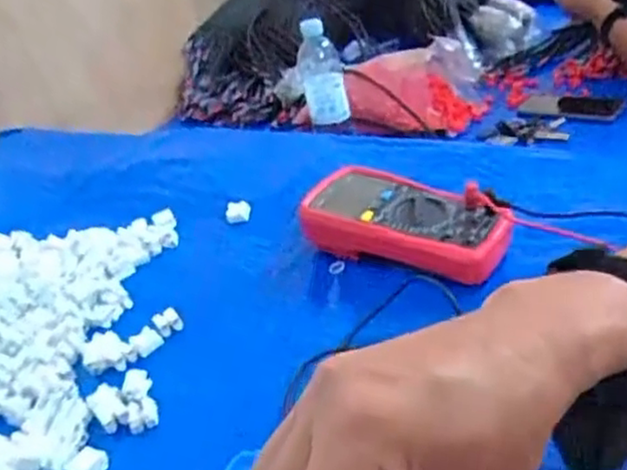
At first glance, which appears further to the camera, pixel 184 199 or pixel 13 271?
pixel 184 199

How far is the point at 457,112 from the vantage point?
1102mm

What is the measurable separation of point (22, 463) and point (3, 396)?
85mm

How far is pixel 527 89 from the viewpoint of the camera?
1255 mm

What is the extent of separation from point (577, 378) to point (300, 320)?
326mm

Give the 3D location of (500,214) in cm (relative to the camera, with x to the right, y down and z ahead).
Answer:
(15.0, -1.6, 54.0)

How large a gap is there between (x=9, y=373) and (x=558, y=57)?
1115 mm

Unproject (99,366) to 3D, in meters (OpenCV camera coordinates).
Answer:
(-0.164, 0.102, 0.570)

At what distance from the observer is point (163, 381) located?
54.2 cm

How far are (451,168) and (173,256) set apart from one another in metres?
0.296

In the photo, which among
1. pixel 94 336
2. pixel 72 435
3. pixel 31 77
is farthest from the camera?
pixel 31 77

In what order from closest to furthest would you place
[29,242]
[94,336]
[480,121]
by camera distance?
[94,336]
[29,242]
[480,121]

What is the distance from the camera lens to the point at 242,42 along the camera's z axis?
4.694 feet

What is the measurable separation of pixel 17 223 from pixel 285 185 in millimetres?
317

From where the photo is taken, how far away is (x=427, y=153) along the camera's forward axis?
2.460 feet

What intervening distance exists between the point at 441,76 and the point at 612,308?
89.6 cm

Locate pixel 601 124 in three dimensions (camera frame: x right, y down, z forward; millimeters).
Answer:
(455, -175, 1043)

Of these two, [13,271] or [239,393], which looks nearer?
[239,393]

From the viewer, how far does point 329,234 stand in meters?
0.595

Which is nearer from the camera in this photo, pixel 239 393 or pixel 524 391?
pixel 524 391

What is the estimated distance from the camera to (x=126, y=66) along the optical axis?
133.6cm

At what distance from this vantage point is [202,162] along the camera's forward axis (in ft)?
2.763

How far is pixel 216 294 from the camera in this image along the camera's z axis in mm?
618
